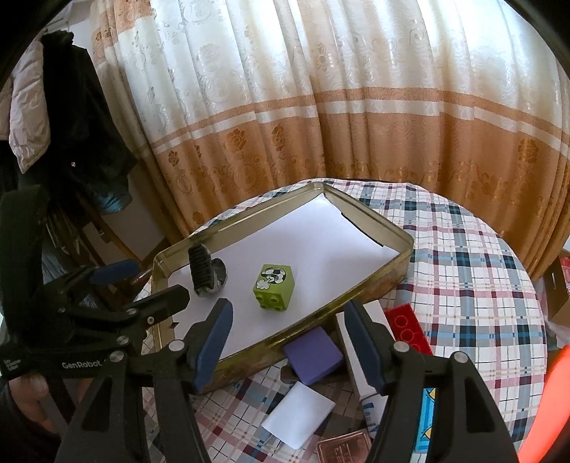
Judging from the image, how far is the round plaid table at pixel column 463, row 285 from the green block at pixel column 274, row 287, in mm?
221 millimeters
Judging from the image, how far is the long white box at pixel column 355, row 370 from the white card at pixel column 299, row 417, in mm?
59 millimeters
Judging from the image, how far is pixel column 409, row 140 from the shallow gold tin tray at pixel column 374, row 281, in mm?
429 millimeters
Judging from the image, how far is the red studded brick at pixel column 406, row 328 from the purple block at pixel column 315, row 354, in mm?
87 millimeters
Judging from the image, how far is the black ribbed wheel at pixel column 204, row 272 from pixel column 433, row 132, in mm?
525 millimeters
